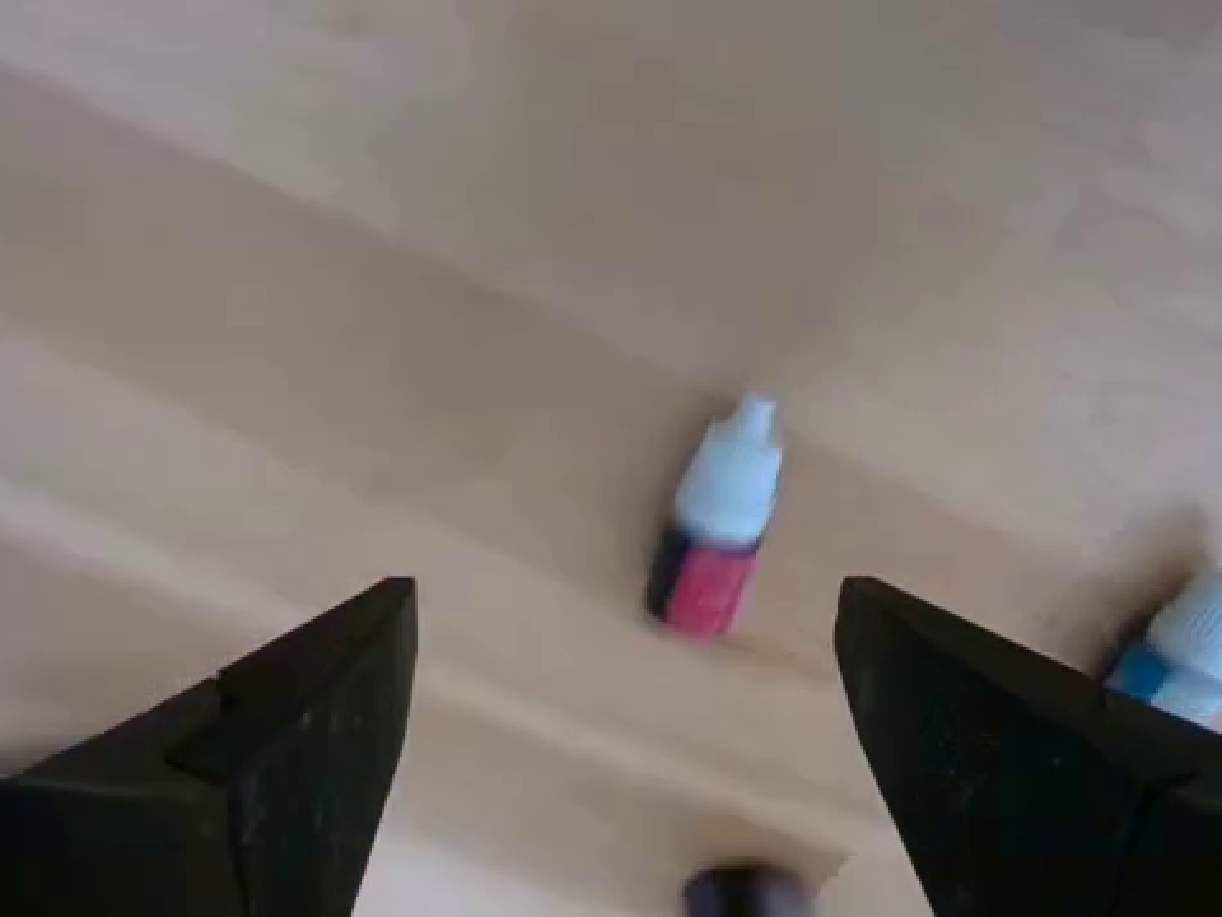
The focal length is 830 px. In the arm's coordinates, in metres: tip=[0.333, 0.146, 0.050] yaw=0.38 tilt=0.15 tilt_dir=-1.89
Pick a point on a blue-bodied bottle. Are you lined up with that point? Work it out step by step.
Blue-bodied bottle: pixel (1200, 640)
Spot straight below the gripper: (641, 426)
Error right in the picture ≈ 0.113 m
Error up in the picture ≈ -0.039 m
Picture right, in the arm's axes = (cos(yaw), sin(yaw)) = (cos(0.38), sin(0.38)) = (0.929, 0.371)
Picture up, in the arm's axes = (-sin(yaw), cos(yaw)) = (-0.371, 0.929)
Move = error right × picture right + error up × picture up = 0.113 × (0.929, 0.371) + (-0.039) × (-0.371, 0.929) = (0.119, 0.006) m
Target = tip + move = (0.333, 0.146) + (0.119, 0.006) = (0.452, 0.152) m
Distance to move = √(0.119² + 0.006²) = 0.119 m
Lined up (within 0.02 m)? 0.119 ≥ 0.02, so no
